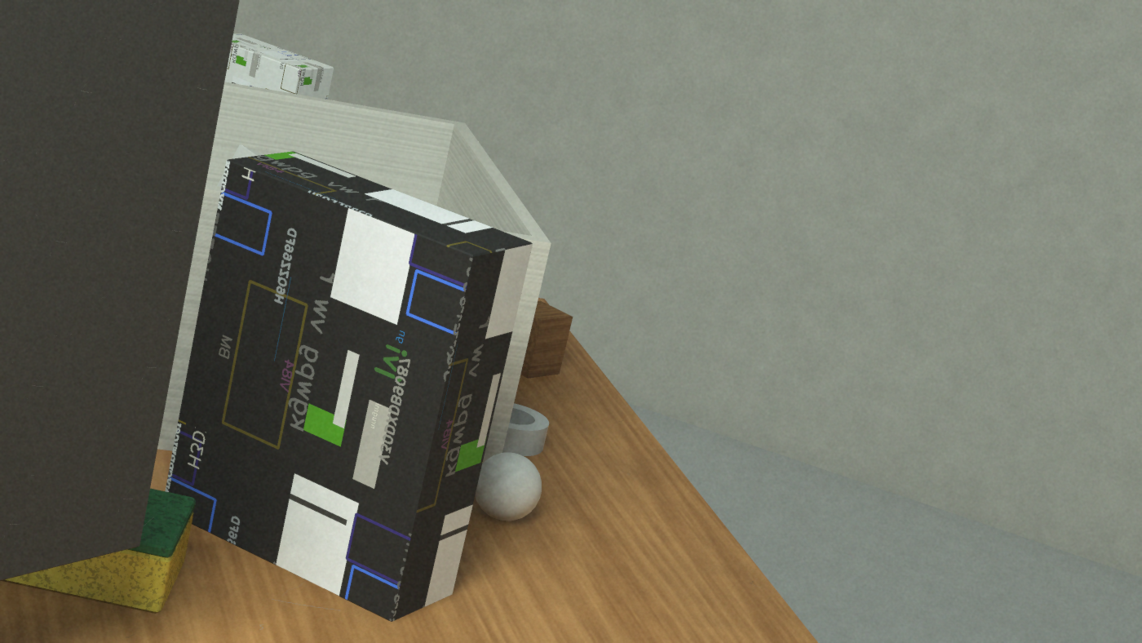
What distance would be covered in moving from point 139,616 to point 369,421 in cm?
16.0

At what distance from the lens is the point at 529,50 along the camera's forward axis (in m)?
4.340

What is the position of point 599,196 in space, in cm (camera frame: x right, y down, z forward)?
(5.8, -24.9, 435.0)

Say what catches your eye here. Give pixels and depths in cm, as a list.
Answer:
- ball (508, 486): 135.0 cm

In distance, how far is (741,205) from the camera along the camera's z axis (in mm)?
4253

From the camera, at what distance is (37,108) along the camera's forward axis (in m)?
0.902

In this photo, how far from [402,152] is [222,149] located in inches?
5.25

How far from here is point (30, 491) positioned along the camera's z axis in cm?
97.7

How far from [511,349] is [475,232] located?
0.710 ft

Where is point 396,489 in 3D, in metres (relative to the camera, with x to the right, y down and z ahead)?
(-0.094, 0.091, 1.185)

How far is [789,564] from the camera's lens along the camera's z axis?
378.8 cm

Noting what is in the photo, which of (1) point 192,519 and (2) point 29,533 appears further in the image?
(1) point 192,519

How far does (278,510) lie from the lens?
4.029ft

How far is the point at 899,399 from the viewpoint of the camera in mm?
4221

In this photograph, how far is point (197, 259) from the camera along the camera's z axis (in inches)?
52.07

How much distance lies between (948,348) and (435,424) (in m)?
3.104

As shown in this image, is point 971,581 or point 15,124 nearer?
point 15,124

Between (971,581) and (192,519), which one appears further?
(971,581)
